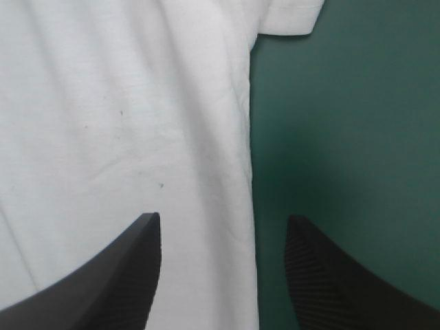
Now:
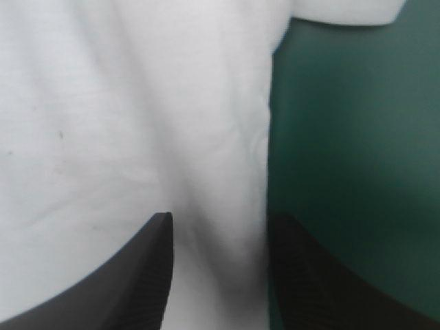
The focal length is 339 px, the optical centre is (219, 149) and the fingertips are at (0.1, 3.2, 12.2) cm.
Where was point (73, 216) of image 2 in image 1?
[125, 167]
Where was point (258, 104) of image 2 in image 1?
[243, 77]
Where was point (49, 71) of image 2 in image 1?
[117, 73]
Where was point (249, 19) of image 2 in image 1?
[238, 30]
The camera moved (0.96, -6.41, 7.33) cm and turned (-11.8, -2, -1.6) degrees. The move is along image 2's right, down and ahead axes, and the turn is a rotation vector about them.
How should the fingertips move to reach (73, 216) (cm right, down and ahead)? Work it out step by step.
In image 1: (125, 167)
Lens distortion: small
Corrected for the turn = (125, 167) rotated by (11.8, 2, 1.6) degrees = (137, 94)
Shift in y = 94 - 216 = -122 px
Pixels from centre = 94 - 149 = -55 px
Depth = (focal length * move down - pixels from centre * move ahead) / shift = (339 * (-6.41) - (-55) * 7.33) / (-122) = (-2172.99 - (-403.15)) / (-122) = -1769.84 / (-122) = 14.5 cm
Right of the camera = (x - centre x) * depth / focal length = (73 - 219) * 14.5 / 339 = -6.2 cm
Down from the camera = (y - centre y) * depth / focal length = (216 - 149) * 14.5 / 339 = 2.9 cm
Offset = (right, down, depth) - fingertips = (-6.2, 2.9, 14.5) - (0.1, 3.2, 12.2) = (-6.3, -0.3, 2.3) cm
Is that point where the fingertips would close? no
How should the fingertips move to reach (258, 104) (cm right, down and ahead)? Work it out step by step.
In image 1: (243, 77)
Lens distortion: small
Corrected for the turn = (243, 77) rotated by (11.8, 2, 1.6) degrees = (260, 0)
Shift in y = 0 - 104 = -104 px
Pixels from centre = 0 - 149 = -149 px
Depth = (focal length * move down - pixels from centre * move ahead) / shift = (339 * (-6.41) - (-149) * 7.33) / (-104) = (-2172.99 - (-1092.17)) / (-104) = -1080.82 / (-104) = 10.4 cm
Right of the camera = (x - centre x) * depth / focal length = (258 - 219) * 10.4 / 339 = 1.2 cm
Down from the camera = (y - centre y) * depth / focal length = (104 - 149) * 10.4 / 339 = -1.4 cm
Offset = (right, down, depth) - fingertips = (1.2, -1.4, 10.4) - (0.1, 3.2, 12.2) = (1.1, -4.6, -1.8) cm
Is that point where the fingertips would close? no
